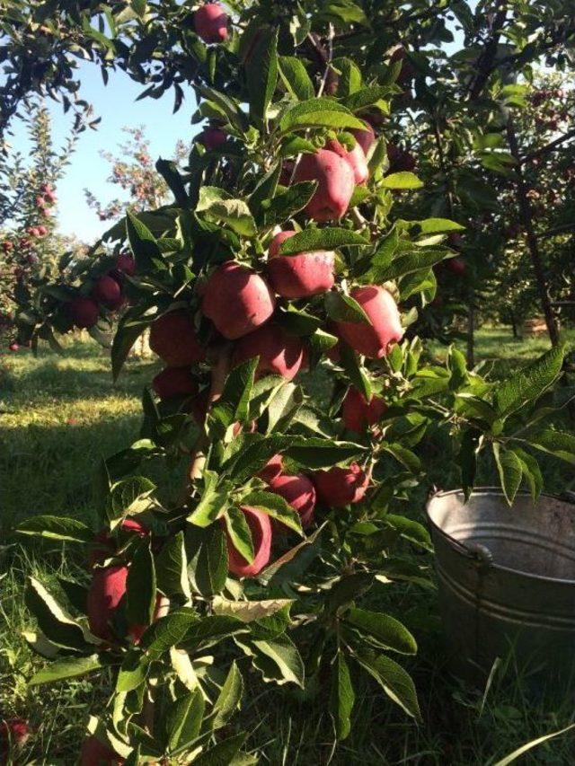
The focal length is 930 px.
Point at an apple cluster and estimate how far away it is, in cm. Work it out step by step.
Pixel: (102, 294)
Opposite edges: (75, 325), (134, 260)
Span in pixels = √((134 - 75)² + (325 - 260)²) = 88 px
True span ≈ 14.5 cm
Depth = focal length × true span / span in pixels = 930 × 14.5 / 88 = 153.2 cm
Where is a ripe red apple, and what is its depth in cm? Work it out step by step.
Pixel: (105, 598)
Opposite edges: (98, 637), (115, 564)
Span in pixels = √((115 - 98)² + (637 - 564)²) = 75 px
True span ≈ 8.0 cm
Depth = focal length × true span / span in pixels = 930 × 8.0 / 75 = 99.2 cm
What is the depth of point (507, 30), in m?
2.017
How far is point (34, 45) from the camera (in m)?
2.087
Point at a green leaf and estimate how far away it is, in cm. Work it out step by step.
Pixel: (262, 75)
Opposite edges: (257, 126), (269, 31)
Span in pixels = √((269 - 257)² + (126 - 31)²) = 96 px
True span ≈ 10.9 cm
Depth = focal length × true span / span in pixels = 930 × 10.9 / 96 = 105.6 cm
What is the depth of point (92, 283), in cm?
152.5
